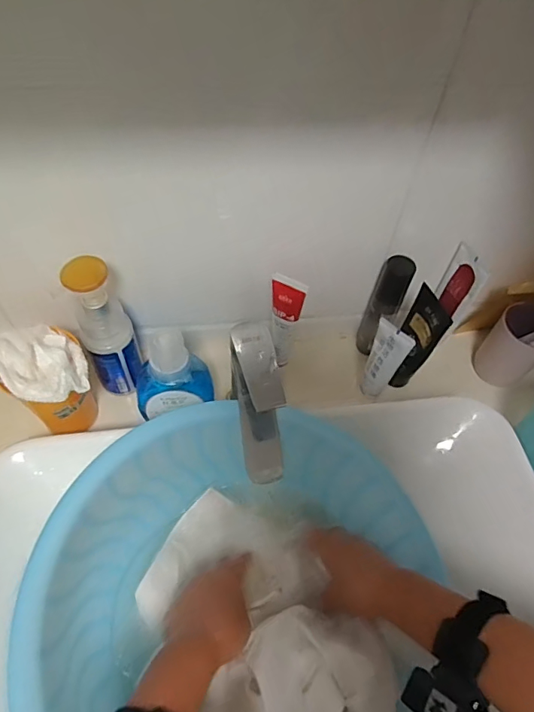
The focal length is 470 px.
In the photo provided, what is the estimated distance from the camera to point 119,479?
0.435 m

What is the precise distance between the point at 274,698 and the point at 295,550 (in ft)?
0.482

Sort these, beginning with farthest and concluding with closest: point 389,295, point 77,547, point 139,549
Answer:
point 389,295 → point 139,549 → point 77,547

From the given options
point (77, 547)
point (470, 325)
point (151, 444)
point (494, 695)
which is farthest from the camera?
point (470, 325)

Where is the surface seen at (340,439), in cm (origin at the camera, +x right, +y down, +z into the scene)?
(7.8, 8.8, 50.5)

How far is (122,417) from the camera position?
2.047ft

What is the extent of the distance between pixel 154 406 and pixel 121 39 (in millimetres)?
353

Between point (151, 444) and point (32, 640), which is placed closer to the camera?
point (32, 640)

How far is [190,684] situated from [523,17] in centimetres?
58.8

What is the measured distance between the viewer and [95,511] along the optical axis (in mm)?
420

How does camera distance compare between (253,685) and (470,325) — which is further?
(470,325)

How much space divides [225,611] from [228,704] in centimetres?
7.7

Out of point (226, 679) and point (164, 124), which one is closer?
point (226, 679)

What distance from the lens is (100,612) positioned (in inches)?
17.78

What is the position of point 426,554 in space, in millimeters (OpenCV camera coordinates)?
(159, 198, 475)

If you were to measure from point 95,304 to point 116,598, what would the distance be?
29.9 centimetres

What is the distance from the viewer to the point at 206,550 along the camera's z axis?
51.4 centimetres

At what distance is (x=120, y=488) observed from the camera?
0.443 meters

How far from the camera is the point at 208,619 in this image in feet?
1.230

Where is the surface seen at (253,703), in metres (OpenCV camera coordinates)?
(-0.012, 0.288, 0.393)

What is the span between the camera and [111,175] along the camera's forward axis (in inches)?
20.03

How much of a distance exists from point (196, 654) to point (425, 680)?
18.2cm

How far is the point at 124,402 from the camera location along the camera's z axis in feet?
2.059
